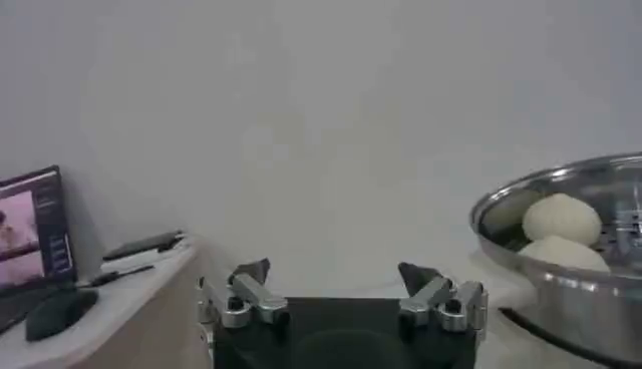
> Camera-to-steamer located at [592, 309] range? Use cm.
23.4
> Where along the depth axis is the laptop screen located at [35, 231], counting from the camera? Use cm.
70.4
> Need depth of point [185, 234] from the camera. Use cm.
72.5
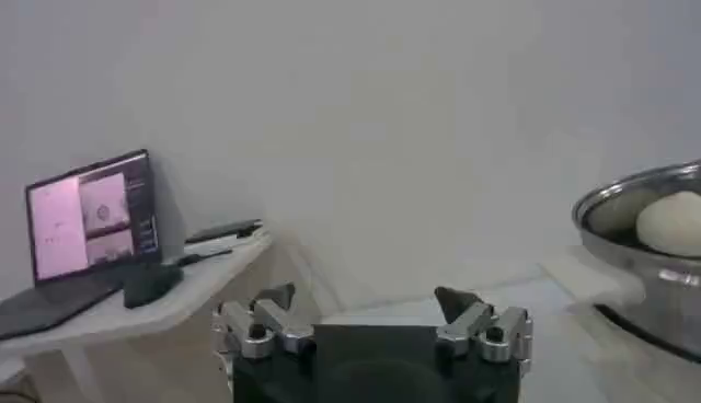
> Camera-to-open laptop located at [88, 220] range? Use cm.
83.5
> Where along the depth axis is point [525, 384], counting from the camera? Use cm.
45.5
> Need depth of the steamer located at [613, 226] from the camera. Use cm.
40.7
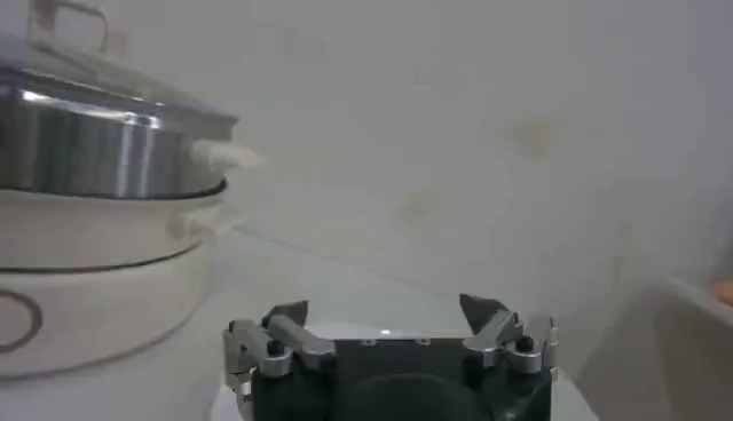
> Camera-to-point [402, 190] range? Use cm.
67.2
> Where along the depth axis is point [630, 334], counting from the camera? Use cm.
68.2
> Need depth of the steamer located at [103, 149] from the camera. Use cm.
25.3
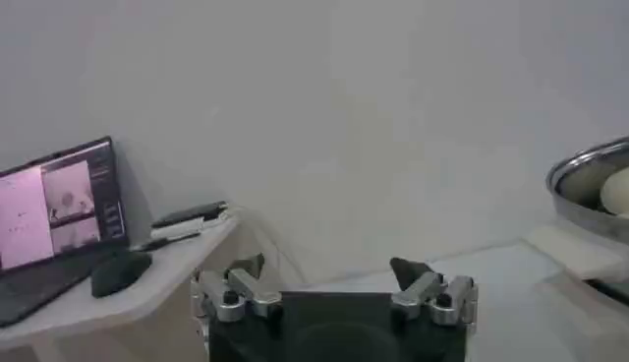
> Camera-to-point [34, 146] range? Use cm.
78.2
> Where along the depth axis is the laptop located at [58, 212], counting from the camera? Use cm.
75.2
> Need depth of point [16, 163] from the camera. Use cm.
80.2
